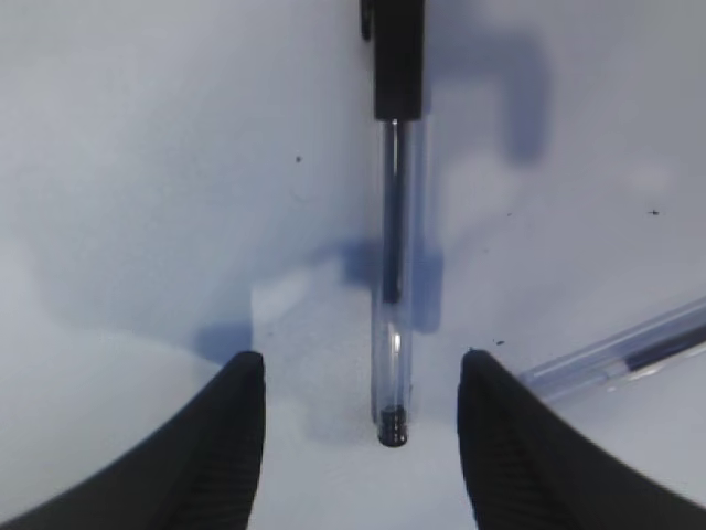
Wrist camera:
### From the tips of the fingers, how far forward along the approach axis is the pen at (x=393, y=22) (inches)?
The pen at (x=393, y=22) is 0.8 in ahead.

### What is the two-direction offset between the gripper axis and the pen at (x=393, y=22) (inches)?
Shift 0.2 in right and 3.0 in up.

